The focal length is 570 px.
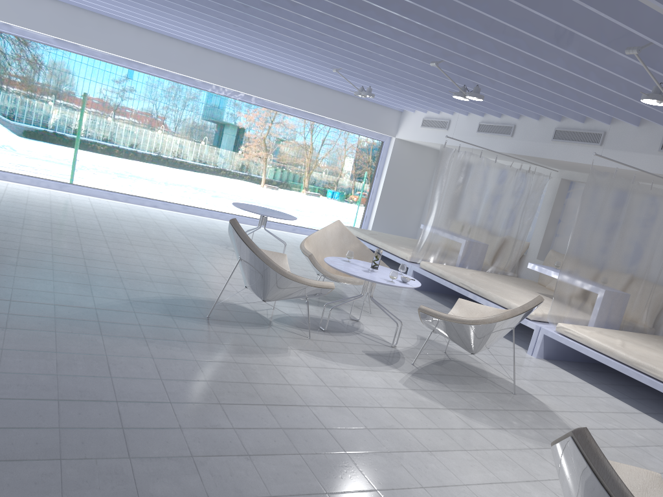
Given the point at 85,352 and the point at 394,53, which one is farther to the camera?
the point at 394,53

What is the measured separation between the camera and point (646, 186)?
564cm

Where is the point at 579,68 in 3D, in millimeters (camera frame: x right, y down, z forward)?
(1957, -1420, 4537)

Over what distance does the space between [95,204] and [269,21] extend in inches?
148

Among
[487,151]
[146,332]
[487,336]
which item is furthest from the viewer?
[487,151]

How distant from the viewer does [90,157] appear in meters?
9.65

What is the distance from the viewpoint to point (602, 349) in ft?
16.0

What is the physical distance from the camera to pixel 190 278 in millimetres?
5164

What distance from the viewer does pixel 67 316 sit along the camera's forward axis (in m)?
3.54

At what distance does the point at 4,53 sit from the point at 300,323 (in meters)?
7.23

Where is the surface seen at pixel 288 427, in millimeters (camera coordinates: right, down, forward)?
(-213, 887, 2845)

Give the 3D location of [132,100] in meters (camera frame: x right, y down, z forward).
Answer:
(-3.37, -2.50, 9.71)

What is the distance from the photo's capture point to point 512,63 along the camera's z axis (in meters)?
5.11

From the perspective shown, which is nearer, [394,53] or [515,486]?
[515,486]

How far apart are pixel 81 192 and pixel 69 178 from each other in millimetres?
1640

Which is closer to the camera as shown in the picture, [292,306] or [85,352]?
[85,352]

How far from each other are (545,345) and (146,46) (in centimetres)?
644

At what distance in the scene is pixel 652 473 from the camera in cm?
221

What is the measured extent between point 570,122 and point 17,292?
19.7 ft

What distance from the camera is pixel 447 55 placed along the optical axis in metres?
5.20

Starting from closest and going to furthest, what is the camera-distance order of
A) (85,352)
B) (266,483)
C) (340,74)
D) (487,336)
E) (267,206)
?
1. (266,483)
2. (85,352)
3. (487,336)
4. (340,74)
5. (267,206)

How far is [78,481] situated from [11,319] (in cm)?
161

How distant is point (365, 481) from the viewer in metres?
2.53
